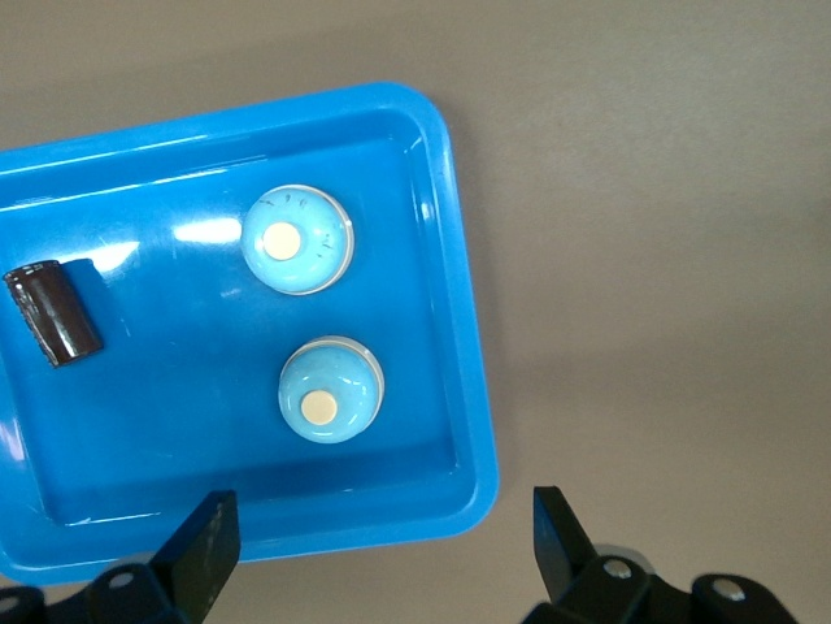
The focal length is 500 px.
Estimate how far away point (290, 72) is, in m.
0.295
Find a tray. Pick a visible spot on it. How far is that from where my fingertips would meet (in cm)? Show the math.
Where the fingertips would meet: at (385, 497), depth: about 16.4 cm
Tray: at (117, 438), depth: about 33.2 cm
Ahead = object depth - fingertip depth = 33.2 - 16.4 = 16.8 cm
Right of the fingertips: about -19.0 cm
Down from the fingertips: about 2.3 cm
Total distance = sqrt(ahead^2 + right^2 + down^2) = sqrt(16.8^2 + (-19.0)^2 + 2.3^2) = 25.5 cm
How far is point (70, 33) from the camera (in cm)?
29.8
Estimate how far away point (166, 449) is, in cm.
33.2
